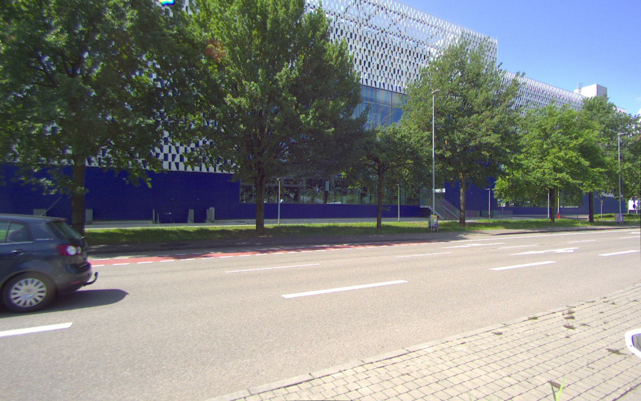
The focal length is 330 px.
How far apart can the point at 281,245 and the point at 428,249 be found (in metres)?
6.69

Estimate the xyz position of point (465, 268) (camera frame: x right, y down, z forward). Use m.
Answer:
(3.80, 1.67, 8.74)

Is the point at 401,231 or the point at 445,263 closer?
the point at 445,263

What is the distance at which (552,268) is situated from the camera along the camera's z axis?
8.39 meters

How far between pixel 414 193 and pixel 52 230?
57251 millimetres

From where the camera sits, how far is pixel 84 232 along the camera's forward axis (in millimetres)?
5801

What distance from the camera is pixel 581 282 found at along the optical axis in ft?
21.9

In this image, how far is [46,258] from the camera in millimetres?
5374

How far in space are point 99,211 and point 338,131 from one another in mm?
23510

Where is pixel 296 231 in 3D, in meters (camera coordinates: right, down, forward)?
(-1.81, 1.84, 22.33)

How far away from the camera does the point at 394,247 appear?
14.2m

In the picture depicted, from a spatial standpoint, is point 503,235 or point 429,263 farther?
point 503,235

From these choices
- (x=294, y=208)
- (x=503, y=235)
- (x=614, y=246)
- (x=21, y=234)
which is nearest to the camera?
(x=21, y=234)

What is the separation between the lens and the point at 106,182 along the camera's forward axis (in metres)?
29.8

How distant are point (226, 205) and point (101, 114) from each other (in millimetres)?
20727

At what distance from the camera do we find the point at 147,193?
31.4m

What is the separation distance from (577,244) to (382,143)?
12752 millimetres

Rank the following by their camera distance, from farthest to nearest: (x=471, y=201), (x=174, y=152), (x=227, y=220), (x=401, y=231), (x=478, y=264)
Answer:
1. (x=471, y=201)
2. (x=174, y=152)
3. (x=227, y=220)
4. (x=401, y=231)
5. (x=478, y=264)

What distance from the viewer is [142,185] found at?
31190 millimetres

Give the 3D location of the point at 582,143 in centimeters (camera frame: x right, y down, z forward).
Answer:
(2857, -626, 3613)

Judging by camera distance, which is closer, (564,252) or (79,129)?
(564,252)

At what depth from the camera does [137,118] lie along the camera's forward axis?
13686 millimetres

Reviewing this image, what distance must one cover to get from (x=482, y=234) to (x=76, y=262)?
71.8 feet
